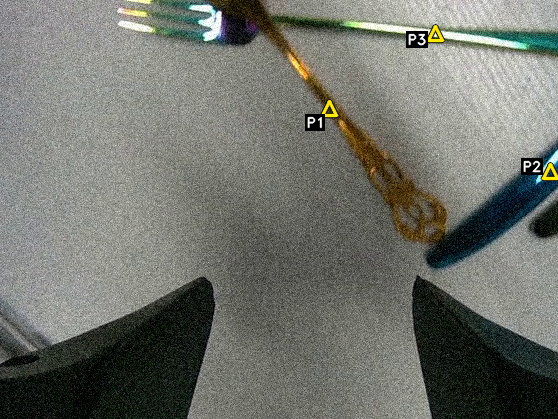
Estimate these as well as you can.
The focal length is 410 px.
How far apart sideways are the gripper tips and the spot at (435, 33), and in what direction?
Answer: right 5.2cm
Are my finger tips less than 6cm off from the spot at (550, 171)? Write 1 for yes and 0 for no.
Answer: 0
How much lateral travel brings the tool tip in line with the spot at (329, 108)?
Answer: right 0.6cm
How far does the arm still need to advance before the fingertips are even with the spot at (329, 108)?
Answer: 9.2cm
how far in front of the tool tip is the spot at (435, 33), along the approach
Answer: 10.1cm
